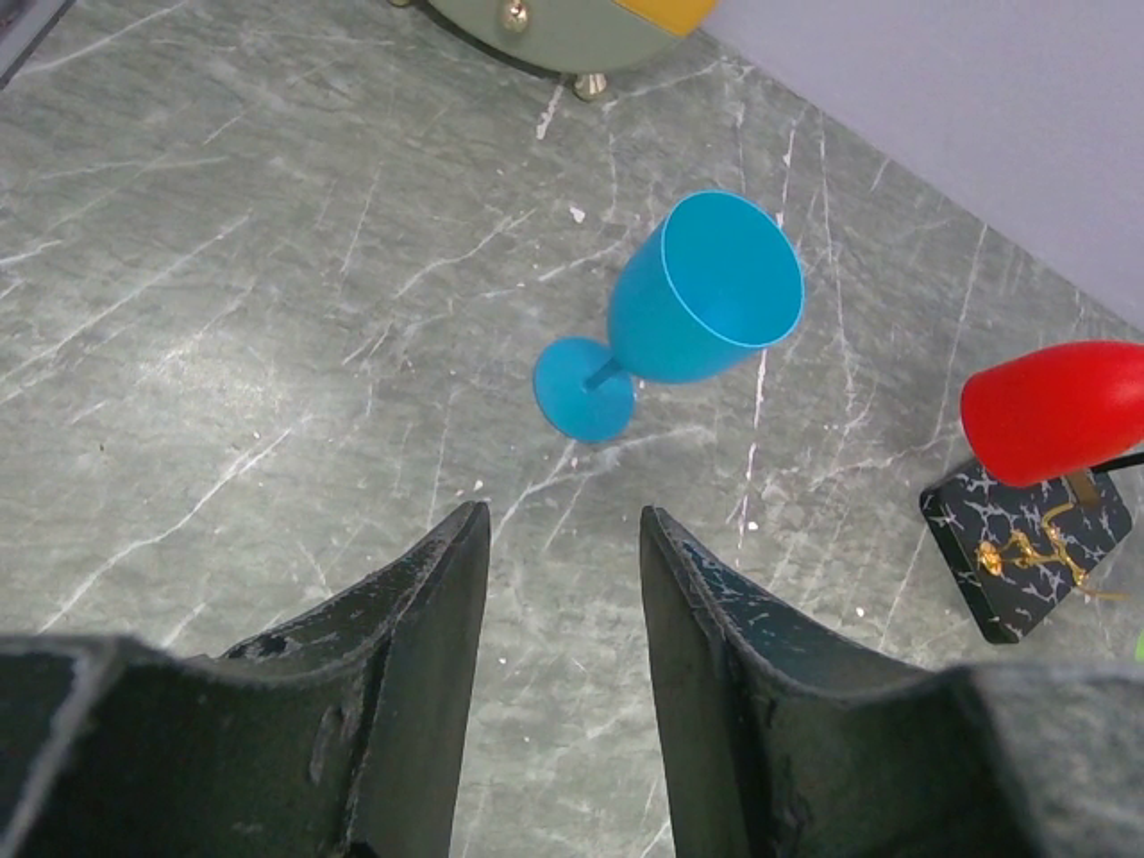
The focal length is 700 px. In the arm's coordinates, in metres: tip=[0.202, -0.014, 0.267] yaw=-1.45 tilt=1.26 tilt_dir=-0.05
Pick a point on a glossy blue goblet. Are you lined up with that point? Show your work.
Glossy blue goblet: pixel (708, 294)
Where the gripper would land if lowered vertically: (357, 619)
Error right in the image ≈ 0.152 m
Error up in the image ≈ 0.172 m
Image right, in the arm's axes = (cos(yaw), sin(yaw)) = (cos(-1.45), sin(-1.45)) = (0.121, -0.993)
Image up, in the arm's axes = (-sin(yaw), cos(yaw)) = (0.993, 0.121)
Move = error right × image right + error up × image up = 0.152 × (0.121, -0.993) + 0.172 × (0.993, 0.121) = (0.189, -0.130) m
New position = tip + move = (0.202, -0.014) + (0.189, -0.130) = (0.391, -0.144) m
Distance to move = √(0.189² + (-0.130)²) = 0.229 m
Lined up (within 0.02 m)? 0.229 ≥ 0.02, so no
